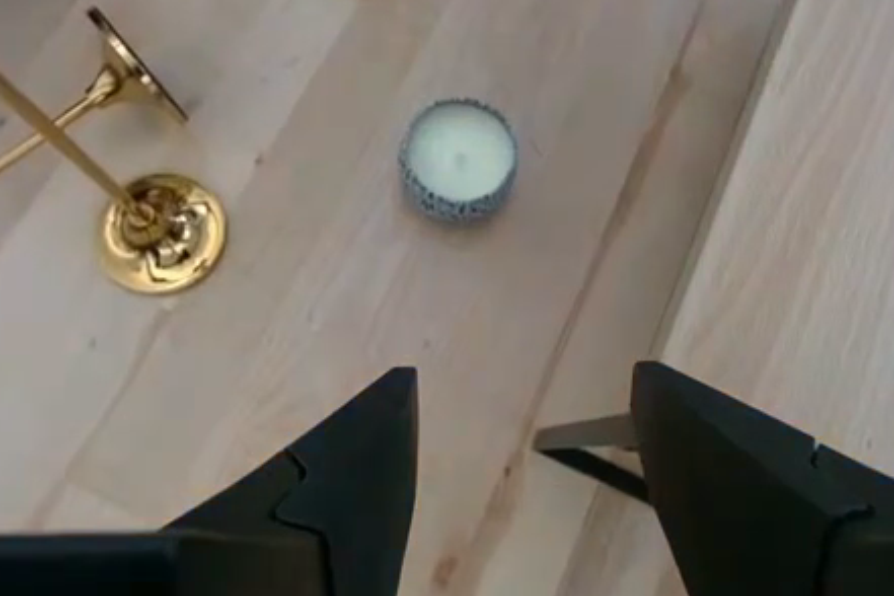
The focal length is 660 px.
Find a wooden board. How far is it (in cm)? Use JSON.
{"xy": [33, 400], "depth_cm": 32.0}
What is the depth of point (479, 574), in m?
0.322
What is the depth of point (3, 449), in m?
0.314
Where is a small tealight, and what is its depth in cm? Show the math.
Location: (461, 144)
Edge pixels: (458, 100), (458, 221)
Apparent size = 221 - 100 = 121 px
True size: about 6.4 cm
Distance = focal length * true size / apparent size = 660 * 6.4 / 121 = 34.9 cm
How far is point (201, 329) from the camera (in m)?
0.336
